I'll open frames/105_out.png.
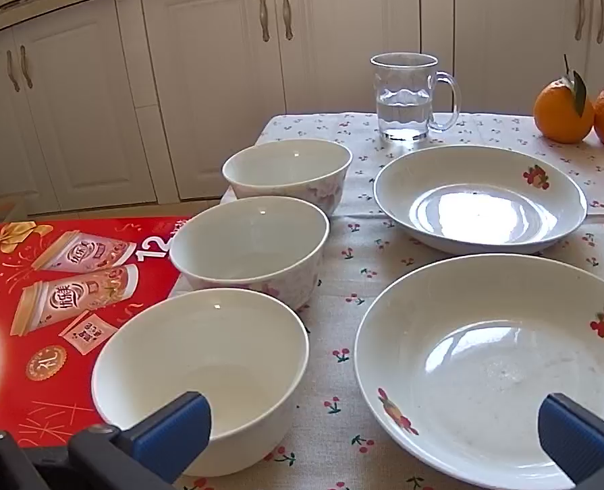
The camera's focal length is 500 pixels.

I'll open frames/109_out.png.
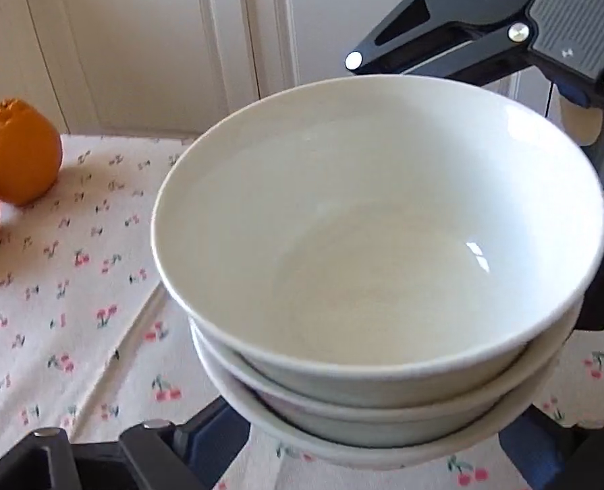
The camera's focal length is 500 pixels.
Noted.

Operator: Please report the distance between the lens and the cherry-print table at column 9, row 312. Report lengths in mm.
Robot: Somewhere near 308 mm.
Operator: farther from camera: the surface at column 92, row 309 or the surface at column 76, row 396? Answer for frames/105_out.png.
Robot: The surface at column 92, row 309.
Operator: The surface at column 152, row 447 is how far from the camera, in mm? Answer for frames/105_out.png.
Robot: Somewhere near 102 mm.
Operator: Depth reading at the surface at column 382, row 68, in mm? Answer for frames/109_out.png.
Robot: I'd estimate 185 mm.
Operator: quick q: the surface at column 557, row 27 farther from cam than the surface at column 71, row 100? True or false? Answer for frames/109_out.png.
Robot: false
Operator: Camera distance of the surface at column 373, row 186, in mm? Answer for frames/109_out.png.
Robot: It's 156 mm away.
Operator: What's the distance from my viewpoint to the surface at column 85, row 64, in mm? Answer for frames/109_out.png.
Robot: 1142 mm from the camera.
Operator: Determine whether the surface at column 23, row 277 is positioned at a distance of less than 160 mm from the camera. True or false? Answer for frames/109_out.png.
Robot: false
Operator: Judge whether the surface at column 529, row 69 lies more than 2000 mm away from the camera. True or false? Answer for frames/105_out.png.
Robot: false
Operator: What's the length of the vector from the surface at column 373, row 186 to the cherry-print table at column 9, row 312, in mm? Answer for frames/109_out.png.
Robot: Just about 282 mm.
